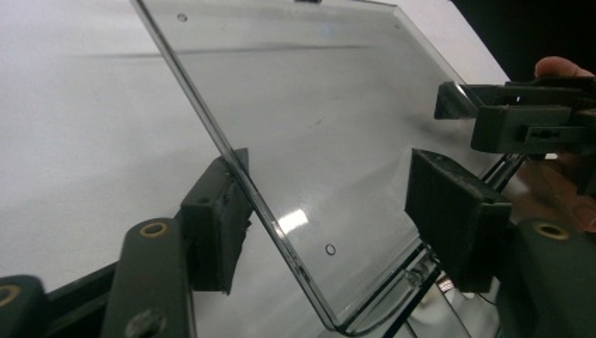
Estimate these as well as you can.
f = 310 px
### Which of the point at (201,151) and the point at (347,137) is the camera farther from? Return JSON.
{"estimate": "point at (347,137)"}

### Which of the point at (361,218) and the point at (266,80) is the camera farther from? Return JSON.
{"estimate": "point at (266,80)"}

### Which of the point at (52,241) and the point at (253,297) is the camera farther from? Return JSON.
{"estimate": "point at (253,297)"}

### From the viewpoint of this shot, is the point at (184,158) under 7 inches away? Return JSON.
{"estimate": true}

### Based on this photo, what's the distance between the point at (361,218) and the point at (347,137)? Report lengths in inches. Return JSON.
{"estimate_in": 2.0}

